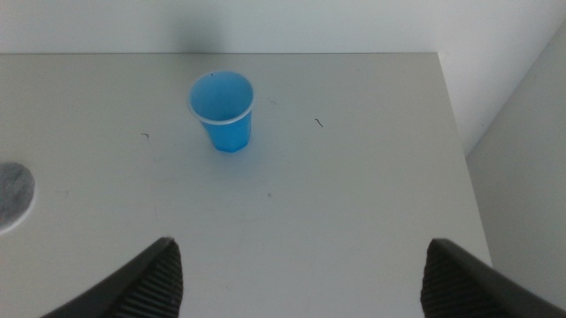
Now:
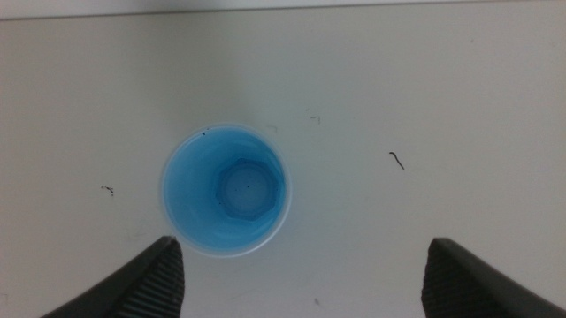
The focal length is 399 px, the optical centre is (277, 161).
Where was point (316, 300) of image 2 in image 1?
[268, 193]
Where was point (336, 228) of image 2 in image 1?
[283, 156]
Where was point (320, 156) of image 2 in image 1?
[275, 120]
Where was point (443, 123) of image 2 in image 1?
[345, 106]
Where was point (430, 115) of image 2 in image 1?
[338, 102]
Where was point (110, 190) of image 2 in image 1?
[147, 135]
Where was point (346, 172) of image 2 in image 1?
[290, 128]
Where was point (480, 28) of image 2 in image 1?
[364, 65]
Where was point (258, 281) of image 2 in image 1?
[233, 183]
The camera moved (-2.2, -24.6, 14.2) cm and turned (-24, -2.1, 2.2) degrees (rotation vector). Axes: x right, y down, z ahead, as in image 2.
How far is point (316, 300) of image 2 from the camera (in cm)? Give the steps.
Match in image 1: (268, 193)
Lens distortion: small
Corrected for the turn = (268, 193) rotated by (24, 2.1, -2.2) degrees = (281, 20)
Disparity in y = 20 - 300 = -280 px
Pixels from centre = 20 - 161 = -141 px
Depth = (focal length * move down - pixels from centre * move ahead) / disparity = (399 * (-24.6) - (-141) * 14.2) / (-280) = (-9815.4 - (-2002.2)) / (-280) = -7813.2 / (-280) = 27.9 cm
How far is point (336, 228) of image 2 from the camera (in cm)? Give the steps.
Match in image 1: (283, 156)
Lens distortion: small
Corrected for the turn = (283, 156) rotated by (24, 2.1, -2.2) degrees = (296, -23)
Disparity in y = -23 - 228 = -251 px
Pixels from centre = -23 - 161 = -184 px
Depth = (focal length * move down - pixels from centre * move ahead) / disparity = (399 * (-24.6) - (-184) * 14.2) / (-251) = (-9815.4 - (-2612.8)) / (-251) = -7202.6 / (-251) = 28.7 cm
